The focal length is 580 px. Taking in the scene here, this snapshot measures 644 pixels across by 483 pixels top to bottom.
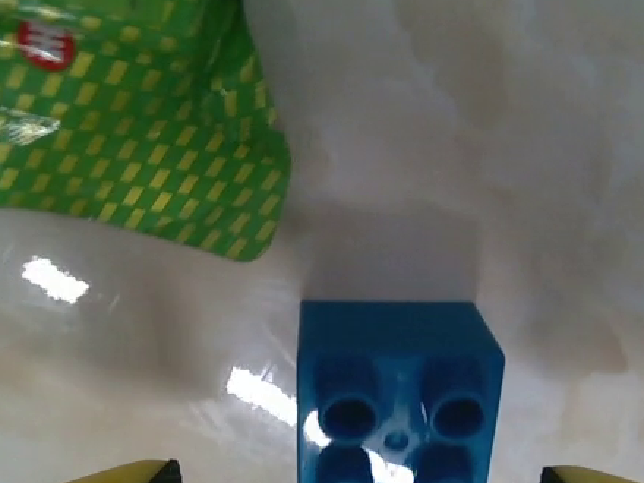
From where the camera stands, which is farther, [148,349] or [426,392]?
[148,349]

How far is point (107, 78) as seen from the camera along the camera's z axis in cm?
8.1

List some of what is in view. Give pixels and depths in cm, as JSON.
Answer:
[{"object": "blue lego", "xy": [397, 410], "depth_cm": 8.6}]

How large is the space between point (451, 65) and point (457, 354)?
0.145ft

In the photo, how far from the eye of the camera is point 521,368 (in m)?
0.11

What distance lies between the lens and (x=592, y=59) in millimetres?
89

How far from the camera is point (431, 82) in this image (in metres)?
0.09

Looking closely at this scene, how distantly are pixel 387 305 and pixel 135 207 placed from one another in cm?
4.5

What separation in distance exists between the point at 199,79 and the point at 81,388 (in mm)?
62

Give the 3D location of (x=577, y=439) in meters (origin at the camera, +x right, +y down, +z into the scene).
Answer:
(0.052, 0.040, 0.111)

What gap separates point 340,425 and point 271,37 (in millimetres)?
58

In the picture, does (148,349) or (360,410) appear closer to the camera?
(360,410)

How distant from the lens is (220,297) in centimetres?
10.2

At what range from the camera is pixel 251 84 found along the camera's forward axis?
0.08 meters

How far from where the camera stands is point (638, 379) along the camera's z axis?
0.351 feet

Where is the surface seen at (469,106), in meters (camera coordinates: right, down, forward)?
(0.023, -0.021, 0.091)

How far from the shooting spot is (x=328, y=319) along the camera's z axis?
9.4 cm
